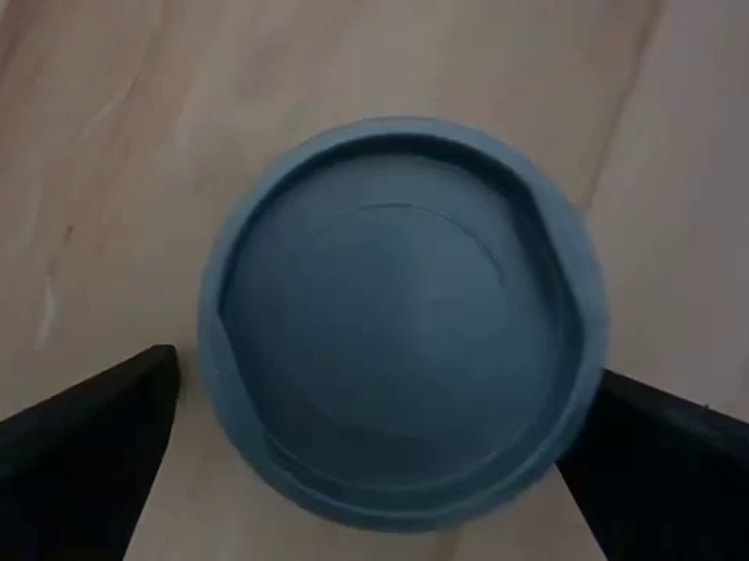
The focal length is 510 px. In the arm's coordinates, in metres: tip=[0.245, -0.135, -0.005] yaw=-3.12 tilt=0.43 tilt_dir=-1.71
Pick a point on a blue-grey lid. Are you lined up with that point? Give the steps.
Blue-grey lid: at (403, 320)
Where the gripper would land: (362, 372)
Error right in the picture ~ 0.004 m
Error up in the picture ~ 0.011 m
Picture right, in the arm's axes = (cos(yaw), sin(yaw)) = (cos(-3.12), sin(-3.12)) = (-1.000, -0.022)
Picture up, in the arm's axes = (-sin(yaw), cos(yaw)) = (0.022, -1.000)
Move = error right * picture right + error up * picture up = 0.004 * (-1.000, -0.022) + 0.011 * (0.022, -1.000) = (-0.004, -0.011) m
New position = tip + move = (0.245, -0.135) + (-0.004, -0.011) = (0.241, -0.146) m
Distance to move = sqrt((-0.004)**2 + (-0.011)**2) = 0.012 m
Lined up (within 0.02 m)? 0.012 < 0.02, so yes
